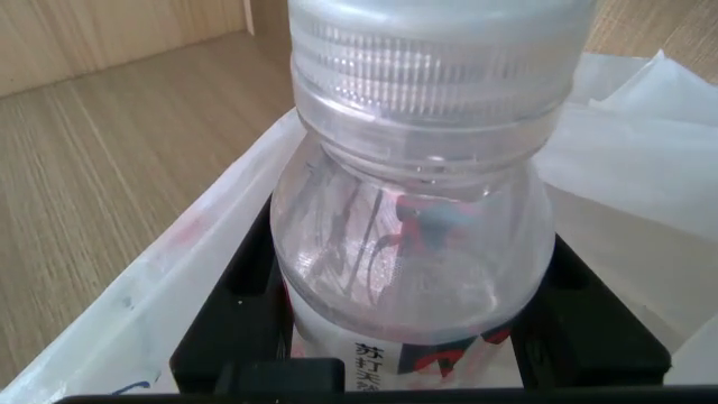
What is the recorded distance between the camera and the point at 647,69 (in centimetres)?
24.4

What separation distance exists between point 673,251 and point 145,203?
1.253ft

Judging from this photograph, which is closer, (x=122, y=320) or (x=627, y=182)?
(x=122, y=320)

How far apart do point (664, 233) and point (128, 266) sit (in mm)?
379

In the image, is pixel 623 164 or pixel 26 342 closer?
pixel 26 342

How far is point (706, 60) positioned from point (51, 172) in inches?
17.77

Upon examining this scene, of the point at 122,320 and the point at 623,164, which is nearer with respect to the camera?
the point at 122,320

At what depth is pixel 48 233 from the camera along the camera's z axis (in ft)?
0.794

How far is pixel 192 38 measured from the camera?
38.1 cm

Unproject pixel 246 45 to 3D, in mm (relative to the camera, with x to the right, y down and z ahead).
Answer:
(-116, -164, 379)

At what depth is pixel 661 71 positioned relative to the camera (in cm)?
23.9

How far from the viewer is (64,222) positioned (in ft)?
0.810

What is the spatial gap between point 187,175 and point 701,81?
352 millimetres

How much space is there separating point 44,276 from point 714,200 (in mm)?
448

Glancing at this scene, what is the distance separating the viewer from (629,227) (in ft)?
0.896

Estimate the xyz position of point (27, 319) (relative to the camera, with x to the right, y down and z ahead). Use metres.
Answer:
(-0.191, 0.068, 0.209)

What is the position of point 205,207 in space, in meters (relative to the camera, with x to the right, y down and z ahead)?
(-0.108, 0.004, 0.259)

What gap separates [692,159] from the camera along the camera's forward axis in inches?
9.88

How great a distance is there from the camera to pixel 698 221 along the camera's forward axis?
0.872 feet

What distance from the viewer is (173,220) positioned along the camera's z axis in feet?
0.824

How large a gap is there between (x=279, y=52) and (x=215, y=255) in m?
0.234
